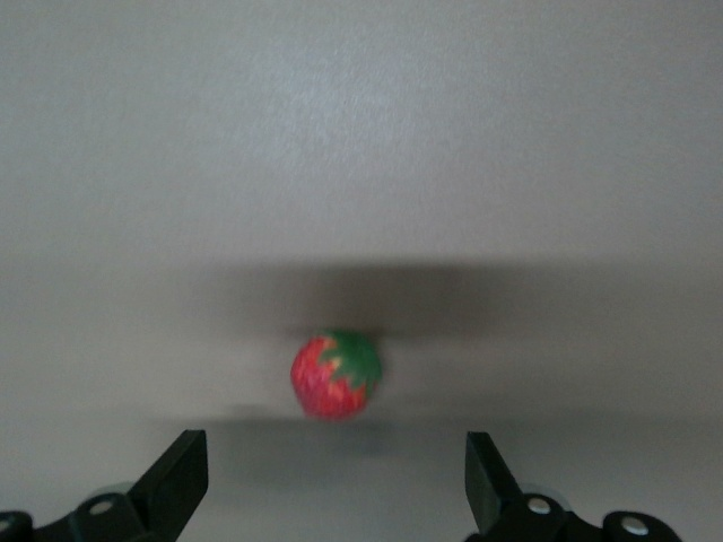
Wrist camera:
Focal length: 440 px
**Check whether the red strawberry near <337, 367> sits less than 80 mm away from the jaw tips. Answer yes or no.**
yes

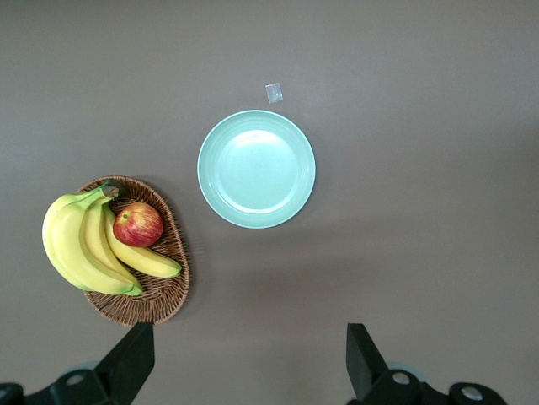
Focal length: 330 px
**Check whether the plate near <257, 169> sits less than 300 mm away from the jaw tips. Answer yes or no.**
no

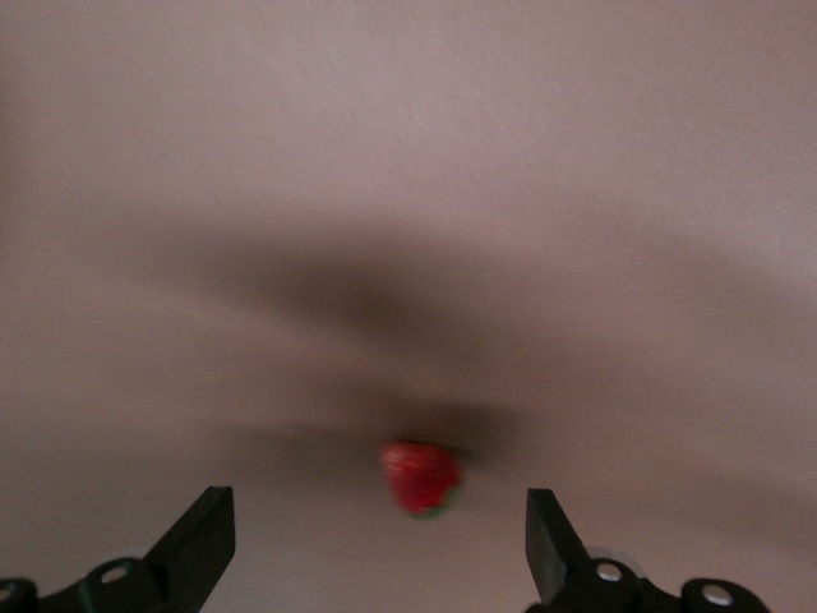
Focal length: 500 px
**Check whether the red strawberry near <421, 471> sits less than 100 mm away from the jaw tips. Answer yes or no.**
yes

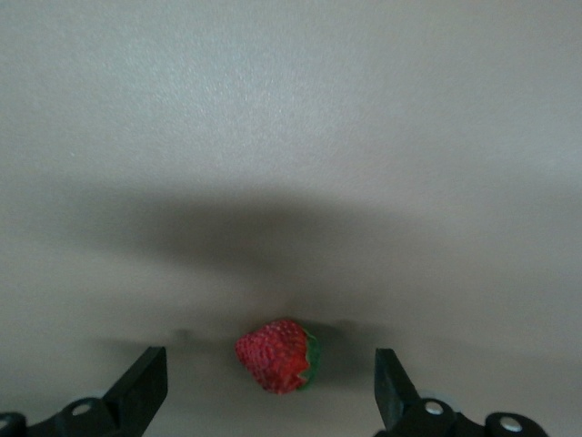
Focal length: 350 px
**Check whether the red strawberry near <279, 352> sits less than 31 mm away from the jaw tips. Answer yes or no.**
yes

